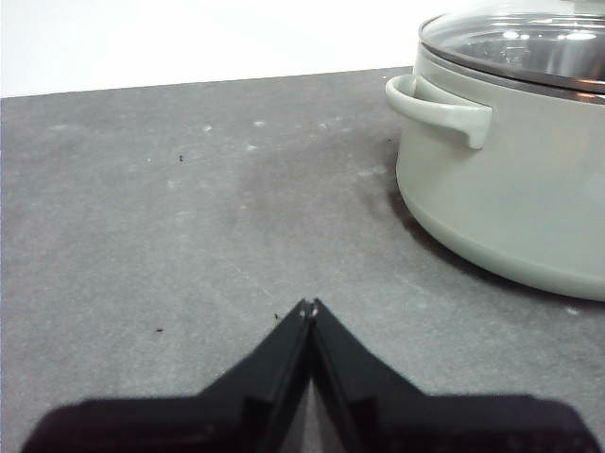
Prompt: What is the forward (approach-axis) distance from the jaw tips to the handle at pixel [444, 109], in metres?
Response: 0.131 m

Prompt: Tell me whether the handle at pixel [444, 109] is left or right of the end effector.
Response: Right

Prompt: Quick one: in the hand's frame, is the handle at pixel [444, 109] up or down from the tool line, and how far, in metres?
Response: Up: 0.050 m

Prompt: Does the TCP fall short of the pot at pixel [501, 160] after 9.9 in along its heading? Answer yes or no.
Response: No

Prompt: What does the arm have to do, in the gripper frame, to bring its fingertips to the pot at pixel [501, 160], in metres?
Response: Right: 0.108 m; up: 0.022 m; forward: 0.126 m

